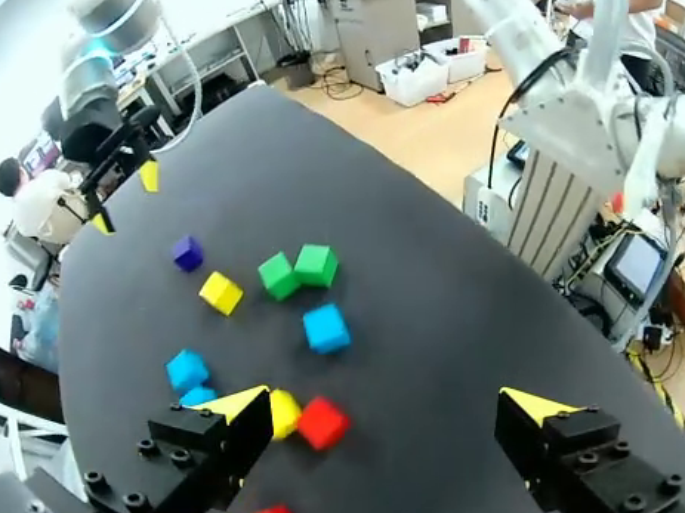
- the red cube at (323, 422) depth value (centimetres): 22.1
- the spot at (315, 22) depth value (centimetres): 191.6
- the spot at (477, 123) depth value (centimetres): 151.0
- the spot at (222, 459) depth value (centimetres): 6.7
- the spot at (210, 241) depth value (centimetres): 40.6
